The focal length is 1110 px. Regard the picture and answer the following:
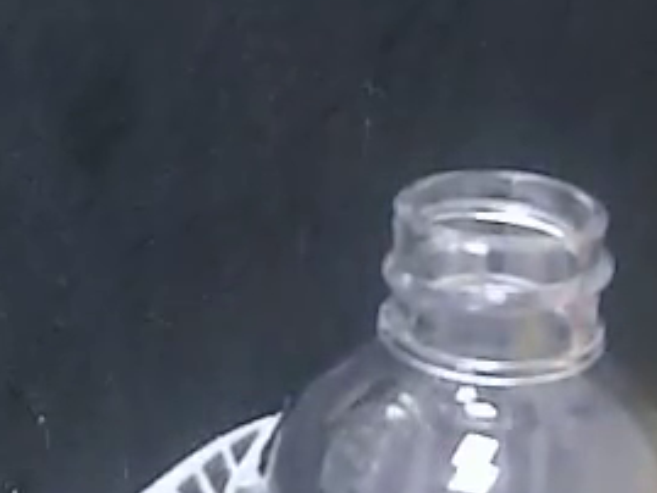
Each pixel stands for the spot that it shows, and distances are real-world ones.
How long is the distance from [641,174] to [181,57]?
9.4cm

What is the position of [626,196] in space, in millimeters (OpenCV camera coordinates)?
(59, -10, 216)

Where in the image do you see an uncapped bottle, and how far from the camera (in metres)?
(494, 274), 0.109 metres

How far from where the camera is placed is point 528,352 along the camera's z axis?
10.9cm

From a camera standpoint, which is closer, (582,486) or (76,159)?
(582,486)

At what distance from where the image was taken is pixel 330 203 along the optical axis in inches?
8.51

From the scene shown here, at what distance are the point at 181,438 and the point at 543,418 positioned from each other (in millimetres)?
108

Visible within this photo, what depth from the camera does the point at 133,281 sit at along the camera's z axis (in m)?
0.212

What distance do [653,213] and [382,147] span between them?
5.5 centimetres

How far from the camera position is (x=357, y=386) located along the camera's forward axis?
0.116 m

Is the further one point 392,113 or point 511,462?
point 392,113

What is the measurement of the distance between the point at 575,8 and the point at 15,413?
13.5 centimetres

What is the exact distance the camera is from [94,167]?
8.62 inches

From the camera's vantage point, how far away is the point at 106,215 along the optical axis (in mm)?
216

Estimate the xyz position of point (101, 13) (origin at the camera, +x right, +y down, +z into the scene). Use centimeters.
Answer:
(-4.4, -4.6, 22.8)

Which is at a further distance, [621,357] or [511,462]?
[621,357]

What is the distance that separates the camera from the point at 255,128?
0.724 feet

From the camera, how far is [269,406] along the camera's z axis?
8.04 inches
